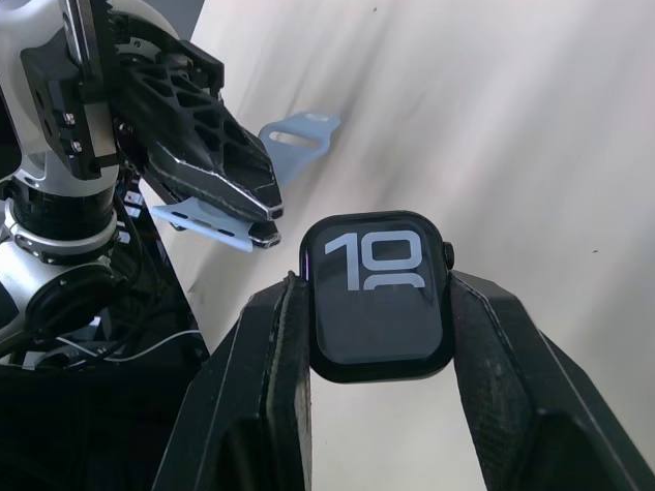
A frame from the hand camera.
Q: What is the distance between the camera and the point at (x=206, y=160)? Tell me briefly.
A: Somewhere near 11.2 centimetres.
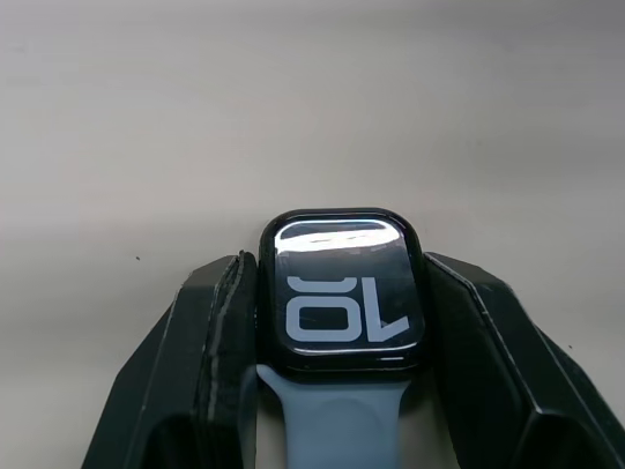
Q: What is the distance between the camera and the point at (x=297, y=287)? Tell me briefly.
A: Somewhere near 9.2 centimetres.
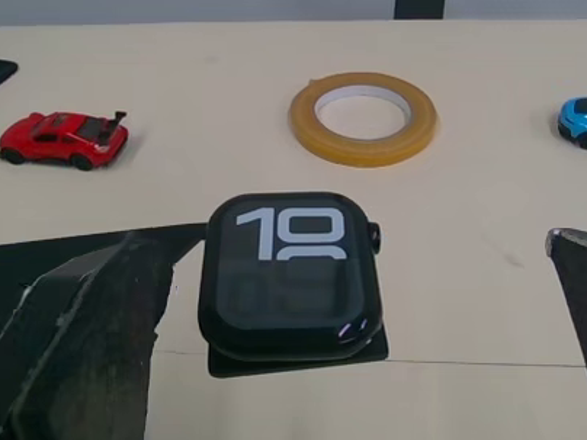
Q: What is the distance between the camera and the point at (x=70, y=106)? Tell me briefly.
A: Somewhere near 50.5 centimetres.
